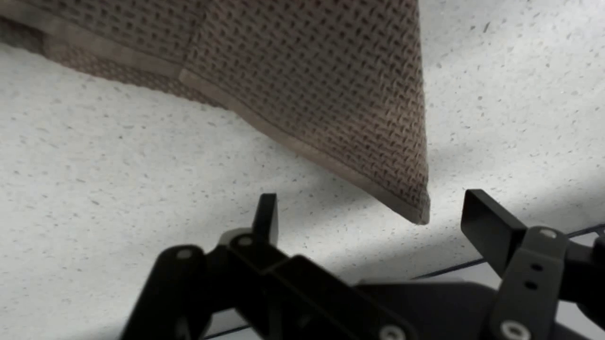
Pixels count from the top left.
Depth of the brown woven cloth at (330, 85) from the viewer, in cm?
14
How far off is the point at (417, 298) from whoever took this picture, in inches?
3
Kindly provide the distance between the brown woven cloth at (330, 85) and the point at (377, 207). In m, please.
0.13
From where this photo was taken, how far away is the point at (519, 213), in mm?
268
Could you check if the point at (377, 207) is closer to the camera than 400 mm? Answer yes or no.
yes
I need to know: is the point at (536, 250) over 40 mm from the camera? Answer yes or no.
yes
